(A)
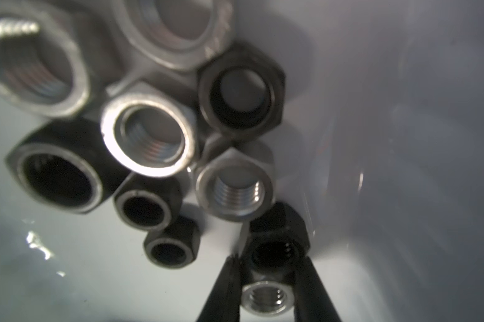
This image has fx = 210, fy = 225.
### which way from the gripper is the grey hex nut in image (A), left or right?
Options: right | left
left

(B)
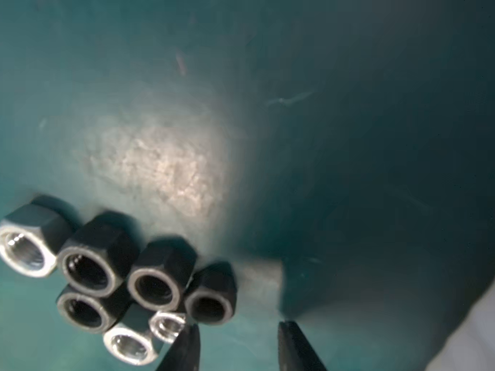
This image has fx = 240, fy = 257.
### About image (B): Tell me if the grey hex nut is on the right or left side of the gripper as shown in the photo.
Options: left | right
left

